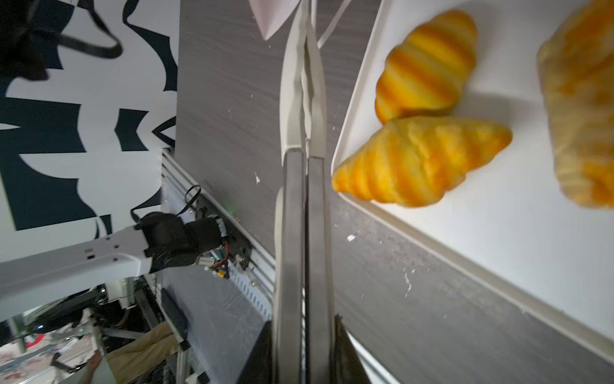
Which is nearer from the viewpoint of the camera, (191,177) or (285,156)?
(285,156)

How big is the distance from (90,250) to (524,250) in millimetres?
488

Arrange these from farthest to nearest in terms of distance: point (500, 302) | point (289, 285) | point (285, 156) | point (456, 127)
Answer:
point (500, 302)
point (456, 127)
point (285, 156)
point (289, 285)

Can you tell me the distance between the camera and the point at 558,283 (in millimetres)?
182

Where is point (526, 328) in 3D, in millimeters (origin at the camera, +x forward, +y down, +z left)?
(199, 109, -187)

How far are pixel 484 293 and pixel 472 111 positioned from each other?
154 mm

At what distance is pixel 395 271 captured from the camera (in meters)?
0.27

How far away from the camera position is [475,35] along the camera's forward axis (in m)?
0.19

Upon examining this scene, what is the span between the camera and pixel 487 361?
220mm

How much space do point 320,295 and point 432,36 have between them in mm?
197

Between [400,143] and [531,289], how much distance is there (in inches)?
6.21

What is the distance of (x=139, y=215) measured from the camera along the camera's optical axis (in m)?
0.67

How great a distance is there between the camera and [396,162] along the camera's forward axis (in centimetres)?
18.6

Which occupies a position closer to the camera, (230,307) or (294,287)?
(294,287)

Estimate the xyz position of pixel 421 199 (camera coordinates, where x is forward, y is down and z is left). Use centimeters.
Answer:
(19.4, 0.6, -9.4)

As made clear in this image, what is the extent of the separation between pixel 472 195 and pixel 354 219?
0.12m

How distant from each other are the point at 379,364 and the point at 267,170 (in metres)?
0.30

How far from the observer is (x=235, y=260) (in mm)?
460

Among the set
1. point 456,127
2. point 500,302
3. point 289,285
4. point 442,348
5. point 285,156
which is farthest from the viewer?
point 442,348

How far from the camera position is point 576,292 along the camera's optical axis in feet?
0.58

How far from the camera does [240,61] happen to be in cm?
38.7

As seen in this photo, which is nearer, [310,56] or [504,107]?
[310,56]

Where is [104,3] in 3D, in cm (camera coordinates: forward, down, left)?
(45.4, -34.0, 39.0)
